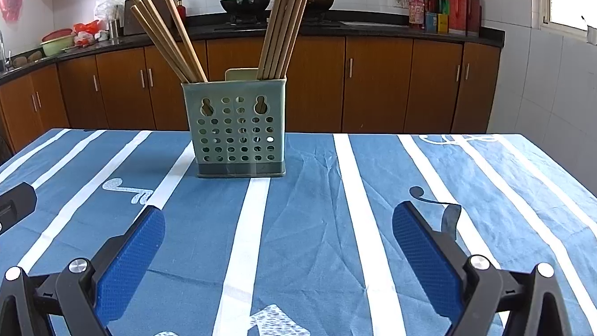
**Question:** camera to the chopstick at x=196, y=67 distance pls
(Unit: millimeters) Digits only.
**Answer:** 317

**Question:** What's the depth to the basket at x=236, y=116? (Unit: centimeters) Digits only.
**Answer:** 35.3

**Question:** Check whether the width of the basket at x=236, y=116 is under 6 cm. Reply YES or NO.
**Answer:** NO.

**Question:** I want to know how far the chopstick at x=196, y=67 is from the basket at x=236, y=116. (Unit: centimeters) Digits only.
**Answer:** 8.1

